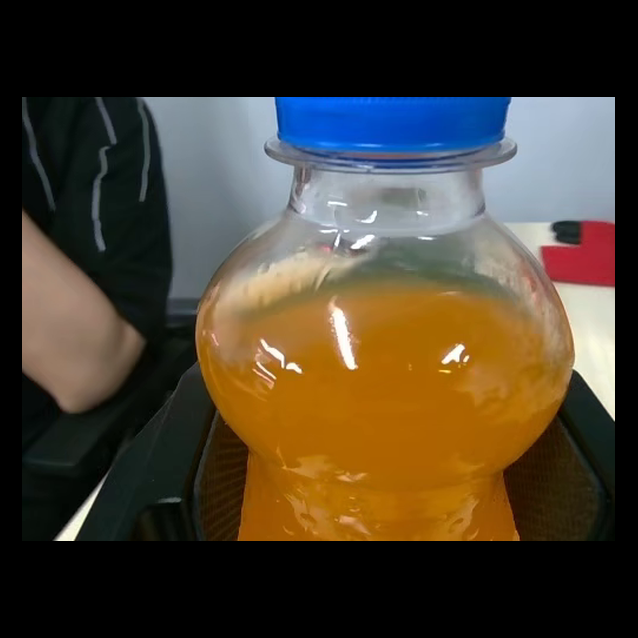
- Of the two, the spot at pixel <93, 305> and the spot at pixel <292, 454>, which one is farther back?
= spot at pixel <93, 305>
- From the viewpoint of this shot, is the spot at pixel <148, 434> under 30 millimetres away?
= No.
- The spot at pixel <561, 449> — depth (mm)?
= 66
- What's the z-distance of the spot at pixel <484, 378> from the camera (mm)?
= 60
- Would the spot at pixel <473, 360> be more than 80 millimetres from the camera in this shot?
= No.
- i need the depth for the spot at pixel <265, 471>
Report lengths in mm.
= 73
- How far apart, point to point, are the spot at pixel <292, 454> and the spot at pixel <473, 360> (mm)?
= 27
